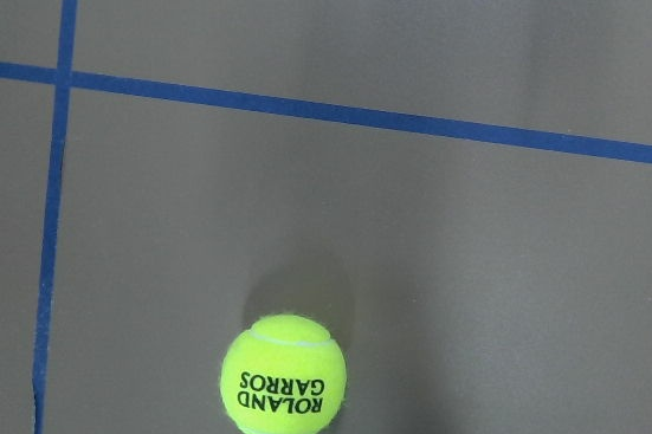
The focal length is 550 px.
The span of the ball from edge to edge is 65 millimeters.
